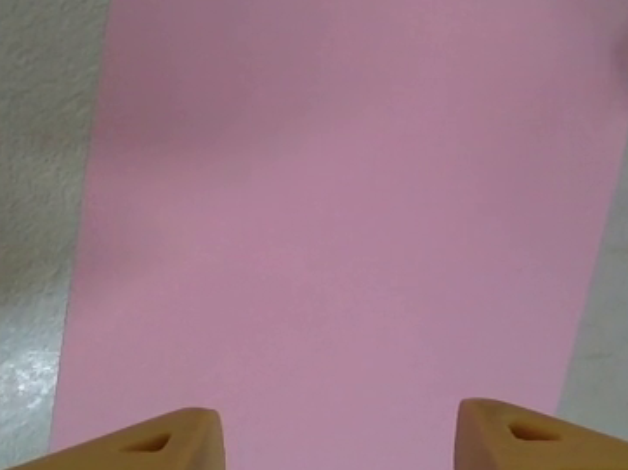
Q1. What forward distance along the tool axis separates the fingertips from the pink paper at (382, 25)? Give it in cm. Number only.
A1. 7.6

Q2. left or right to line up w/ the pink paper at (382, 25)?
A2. right

